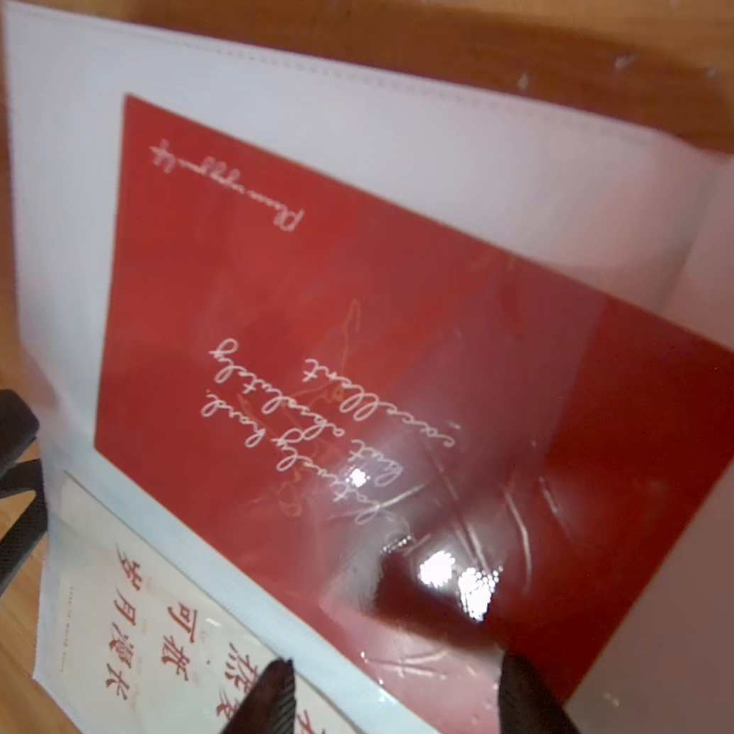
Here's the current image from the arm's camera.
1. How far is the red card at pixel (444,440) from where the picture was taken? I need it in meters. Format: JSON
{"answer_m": 0.100}
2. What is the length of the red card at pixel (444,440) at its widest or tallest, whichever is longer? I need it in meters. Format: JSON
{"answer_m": 0.155}
